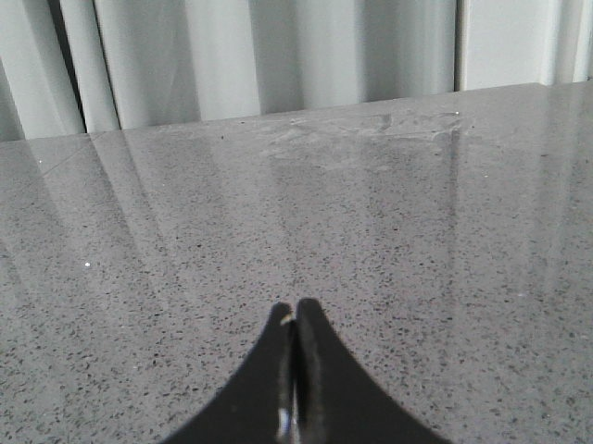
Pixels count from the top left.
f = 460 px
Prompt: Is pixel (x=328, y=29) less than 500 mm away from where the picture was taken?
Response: Nope

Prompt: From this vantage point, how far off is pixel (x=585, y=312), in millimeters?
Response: About 237 mm

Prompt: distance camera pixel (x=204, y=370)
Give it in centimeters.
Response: About 23.0 cm

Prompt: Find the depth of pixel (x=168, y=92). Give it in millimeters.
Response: About 715 mm

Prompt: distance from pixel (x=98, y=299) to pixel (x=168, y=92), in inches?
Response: About 19.1 in

